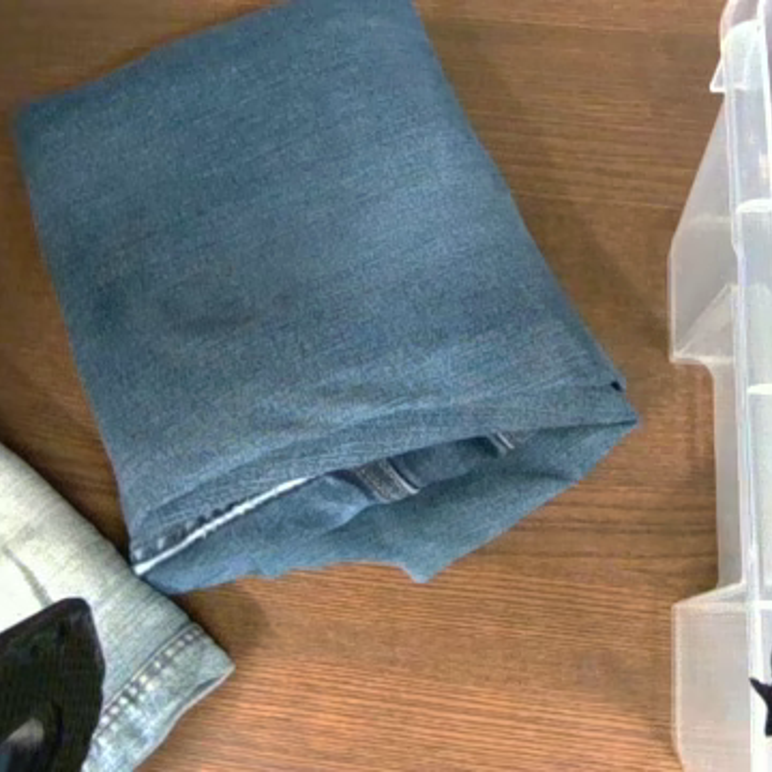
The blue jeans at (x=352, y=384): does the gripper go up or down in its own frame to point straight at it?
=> Down.
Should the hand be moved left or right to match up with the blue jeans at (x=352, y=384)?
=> Left.
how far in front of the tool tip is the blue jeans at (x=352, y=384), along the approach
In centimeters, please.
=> Roughly 15.5 cm.
